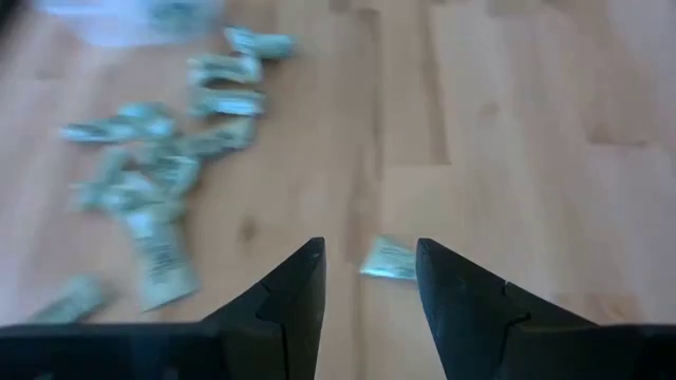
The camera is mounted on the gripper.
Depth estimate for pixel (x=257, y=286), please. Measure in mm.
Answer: 72 mm
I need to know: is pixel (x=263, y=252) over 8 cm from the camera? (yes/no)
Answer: yes
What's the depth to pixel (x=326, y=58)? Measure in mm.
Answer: 270 mm
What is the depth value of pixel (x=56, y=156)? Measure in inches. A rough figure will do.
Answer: 10 in
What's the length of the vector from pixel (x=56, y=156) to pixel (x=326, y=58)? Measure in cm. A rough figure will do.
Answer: 22 cm
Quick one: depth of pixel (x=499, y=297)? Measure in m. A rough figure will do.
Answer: 0.07 m
